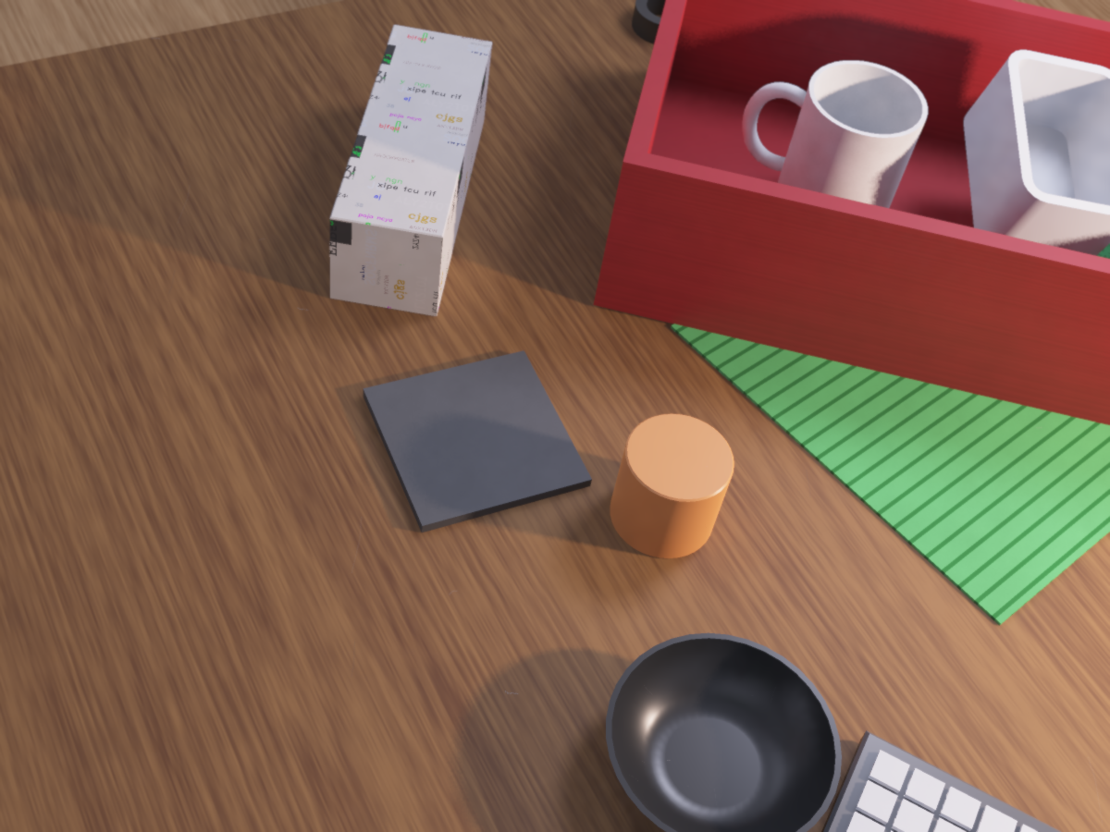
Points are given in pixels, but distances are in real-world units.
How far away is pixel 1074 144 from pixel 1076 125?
0.013m

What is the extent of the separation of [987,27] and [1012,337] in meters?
0.255

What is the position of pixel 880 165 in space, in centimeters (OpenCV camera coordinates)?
(20.9, -16.1, 89.9)

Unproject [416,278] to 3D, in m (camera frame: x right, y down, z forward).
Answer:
(-0.084, -0.084, 0.854)

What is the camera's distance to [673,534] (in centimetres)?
76.5

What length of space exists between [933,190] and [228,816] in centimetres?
65.4

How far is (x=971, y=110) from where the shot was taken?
37.08 inches

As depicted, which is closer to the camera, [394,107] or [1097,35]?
[394,107]

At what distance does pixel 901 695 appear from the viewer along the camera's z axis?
2.449 feet

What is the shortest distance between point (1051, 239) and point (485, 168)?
1.239 ft

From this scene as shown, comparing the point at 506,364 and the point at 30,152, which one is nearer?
the point at 506,364

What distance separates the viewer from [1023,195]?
0.856 meters

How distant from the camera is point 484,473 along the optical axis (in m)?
0.797

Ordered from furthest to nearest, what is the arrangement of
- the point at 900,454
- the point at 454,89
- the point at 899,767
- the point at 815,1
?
1. the point at 815,1
2. the point at 454,89
3. the point at 900,454
4. the point at 899,767

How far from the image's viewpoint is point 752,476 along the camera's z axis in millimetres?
828

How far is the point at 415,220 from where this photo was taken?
0.830 metres

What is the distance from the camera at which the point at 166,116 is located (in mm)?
966

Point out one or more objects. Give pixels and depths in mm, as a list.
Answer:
- tile [474,440]: 811 mm
- mug [839,146]: 892 mm
